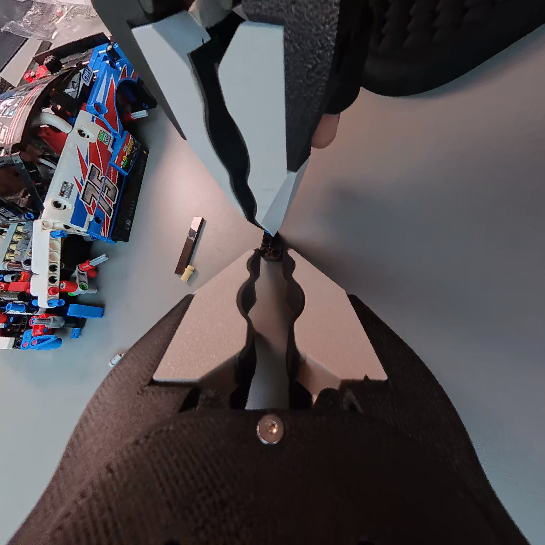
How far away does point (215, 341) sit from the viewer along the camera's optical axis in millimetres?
75

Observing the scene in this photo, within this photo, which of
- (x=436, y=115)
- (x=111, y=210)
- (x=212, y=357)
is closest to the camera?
(x=212, y=357)

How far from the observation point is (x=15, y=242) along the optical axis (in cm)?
18.4

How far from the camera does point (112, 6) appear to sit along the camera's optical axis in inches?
3.01

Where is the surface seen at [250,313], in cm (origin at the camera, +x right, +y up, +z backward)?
(-1.5, -2.7, -15.1)

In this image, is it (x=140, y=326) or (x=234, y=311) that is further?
(x=140, y=326)

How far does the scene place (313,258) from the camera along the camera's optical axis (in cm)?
15.0

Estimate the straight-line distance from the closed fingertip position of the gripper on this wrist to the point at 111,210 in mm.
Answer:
149

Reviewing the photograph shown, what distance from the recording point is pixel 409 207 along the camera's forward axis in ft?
0.469

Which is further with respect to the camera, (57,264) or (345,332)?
(57,264)

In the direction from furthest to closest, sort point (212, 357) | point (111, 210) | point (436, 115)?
point (111, 210) > point (436, 115) > point (212, 357)

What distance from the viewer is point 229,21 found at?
0.086m

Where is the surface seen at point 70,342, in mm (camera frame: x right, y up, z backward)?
(-161, -55, -182)

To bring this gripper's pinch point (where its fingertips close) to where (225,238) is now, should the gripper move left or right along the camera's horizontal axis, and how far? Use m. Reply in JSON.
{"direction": "left", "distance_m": 0.035}

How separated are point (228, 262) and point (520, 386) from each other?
17.0cm

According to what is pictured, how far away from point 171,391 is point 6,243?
8.86 inches

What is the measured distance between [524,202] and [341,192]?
9.9 centimetres

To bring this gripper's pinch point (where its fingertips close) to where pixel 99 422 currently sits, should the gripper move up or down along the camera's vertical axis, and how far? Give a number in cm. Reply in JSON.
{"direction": "down", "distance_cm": 5.0}

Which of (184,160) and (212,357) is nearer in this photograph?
(212,357)

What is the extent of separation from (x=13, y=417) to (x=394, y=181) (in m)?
0.329

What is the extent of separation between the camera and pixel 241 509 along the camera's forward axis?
40 millimetres

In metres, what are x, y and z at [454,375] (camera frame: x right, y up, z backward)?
(0.091, -0.052, -0.114)

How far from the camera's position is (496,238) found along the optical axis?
12.6 centimetres

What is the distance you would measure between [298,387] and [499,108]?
21.4 cm

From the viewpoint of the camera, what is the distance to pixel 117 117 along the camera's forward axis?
0.635 ft

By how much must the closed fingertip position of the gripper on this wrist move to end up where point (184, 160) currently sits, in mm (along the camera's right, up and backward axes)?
(-80, 86, -54)

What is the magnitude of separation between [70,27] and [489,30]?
49.1cm
